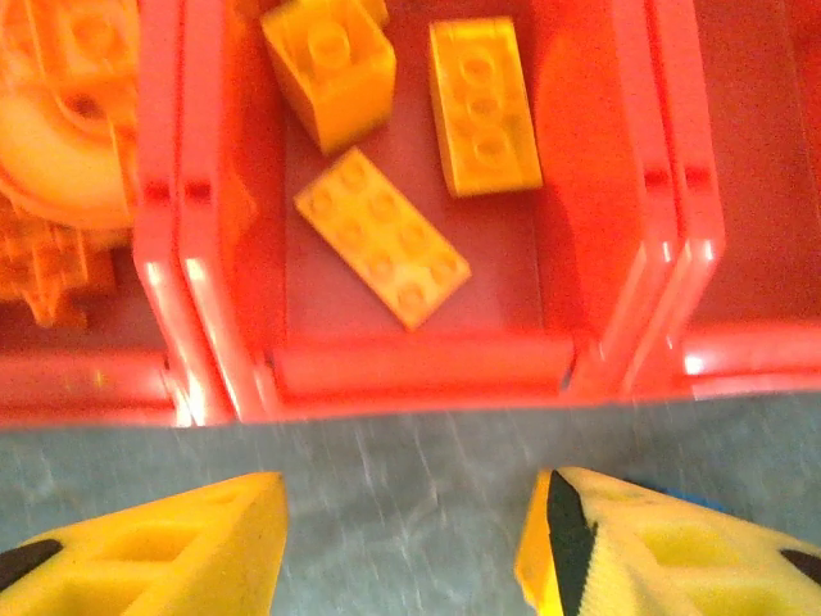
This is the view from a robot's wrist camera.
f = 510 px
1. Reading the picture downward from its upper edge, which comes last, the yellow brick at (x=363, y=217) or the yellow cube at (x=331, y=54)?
the yellow brick
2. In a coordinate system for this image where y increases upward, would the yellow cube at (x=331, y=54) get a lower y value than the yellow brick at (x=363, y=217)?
no
